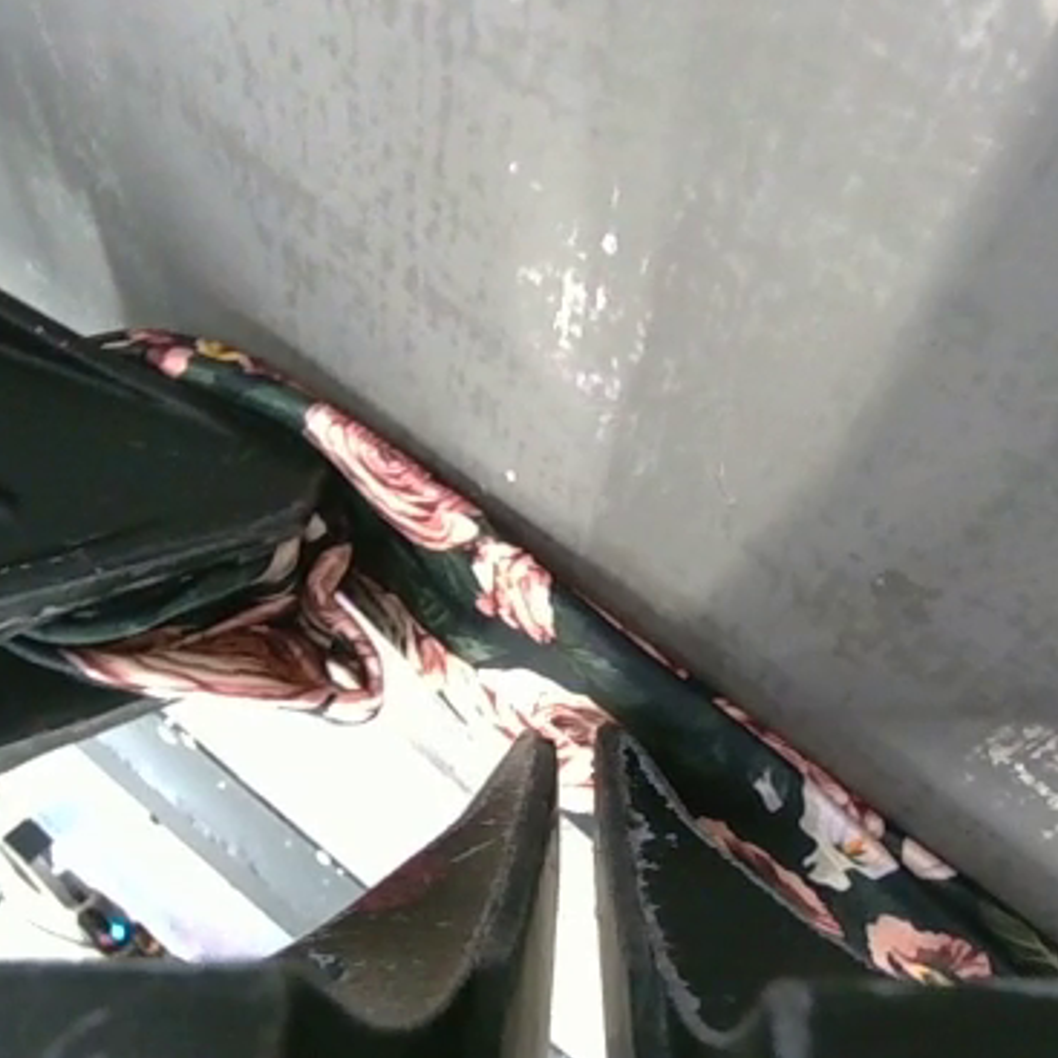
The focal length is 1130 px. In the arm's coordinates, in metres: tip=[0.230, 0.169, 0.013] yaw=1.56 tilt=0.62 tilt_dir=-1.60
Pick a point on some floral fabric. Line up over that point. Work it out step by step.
Floral fabric: pixel (399, 557)
Going straight down, the gripper lands at: (600, 727)
Error right in the picture ≈ -0.030 m
Error up in the picture ≈ 0.017 m
Picture right, in the arm's axes = (cos(yaw), sin(yaw)) = (cos(1.56), sin(1.56)) = (0.011, 1.000)
Picture up, in the arm's axes = (-sin(yaw), cos(yaw)) = (-1.000, 0.011)
Move = error right × picture right + error up × picture up = -0.030 × (0.011, 1.000) + 0.017 × (-1.000, 0.011) = (-0.017, -0.030) m
Target = tip + move = (0.230, 0.169) + (-0.017, -0.030) = (0.213, 0.139) m
Length of the move = √((-0.017)² + (-0.030)²) = 0.034 m
Lined up already (within 0.02 m)? 0.034 ≥ 0.02, so no
